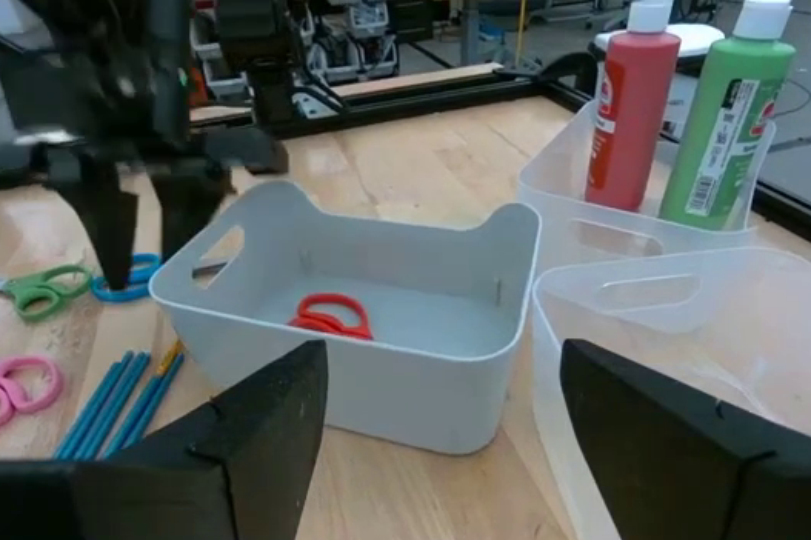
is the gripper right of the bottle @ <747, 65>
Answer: No.
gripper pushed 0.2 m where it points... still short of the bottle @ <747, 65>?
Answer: Yes.
